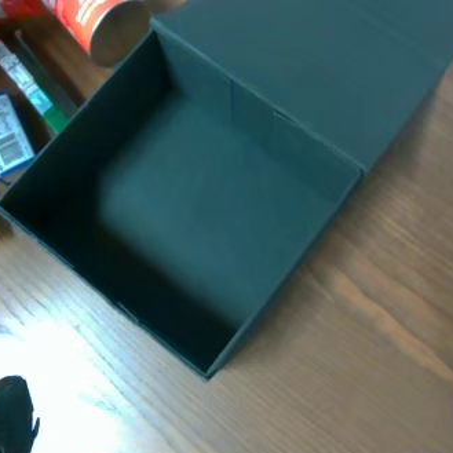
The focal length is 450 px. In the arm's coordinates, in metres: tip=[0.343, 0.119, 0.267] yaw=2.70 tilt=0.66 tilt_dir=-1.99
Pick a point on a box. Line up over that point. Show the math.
Box: at (181, 197)
Where the gripper would land: (249, 367)
Offset right in the image ≈ -0.060 m
Offset up in the image ≈ 0.144 m
Image right, in the arm's axes = (cos(yaw), sin(yaw)) = (cos(2.70), sin(2.70)) = (-0.904, 0.427)
Image up, in the arm's axes = (-sin(yaw), cos(yaw)) = (-0.427, -0.904)
Move = offset right × image right + offset up × image up = -0.060 × (-0.904, 0.427) + 0.144 × (-0.427, -0.904) = (-0.007, -0.156) m
Goal = tip + move = (0.343, 0.119) + (-0.007, -0.156) = (0.336, -0.037) m
Length of the move = √((-0.007)² + (-0.156)²) = 0.156 m
Already lined up (within 0.02 m)? 0.156 ≥ 0.02, so no
